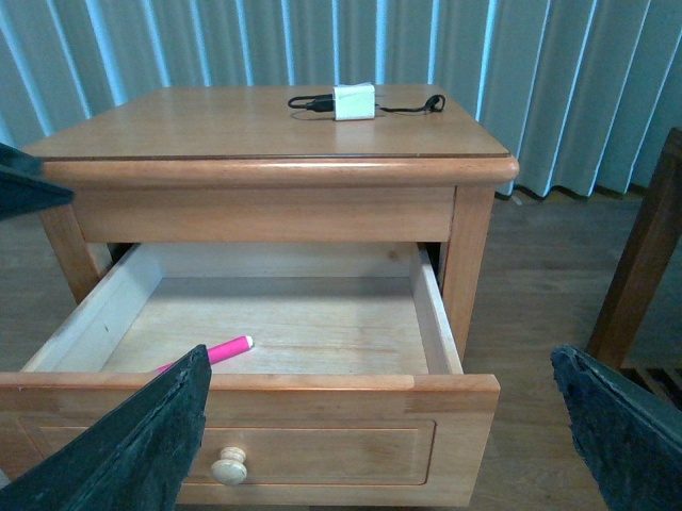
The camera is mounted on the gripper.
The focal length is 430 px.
**The white charger at 355,102 and the spot at 187,191: which of them is farther from the lens?**
It would be the white charger at 355,102.

**How far into the scene is the spot at 612,473, counting from the camera?**
Depth: 0.082 meters.

**What distance is the spot at 162,433 from the camera at?**
0.076 meters from the camera.

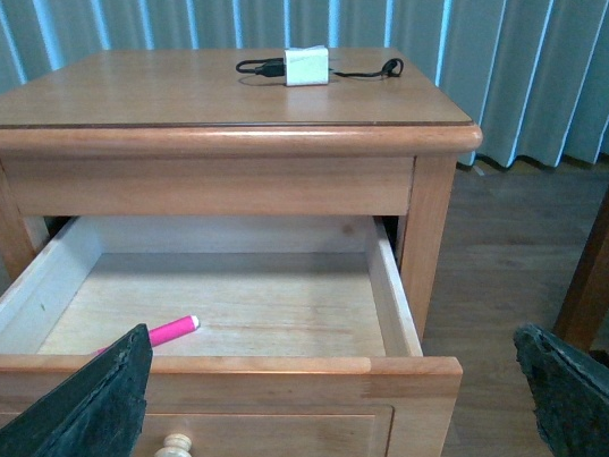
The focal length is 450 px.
**The spot at 501,23 and the spot at 18,262: which of them is farther from the lens?**
It would be the spot at 501,23.

**How far into the scene is the pink marker at 171,329, counting from the camera?**
Depth: 0.430 meters.

**What distance is the drawer at 392,298 from the camera at?**
0.381 meters from the camera.

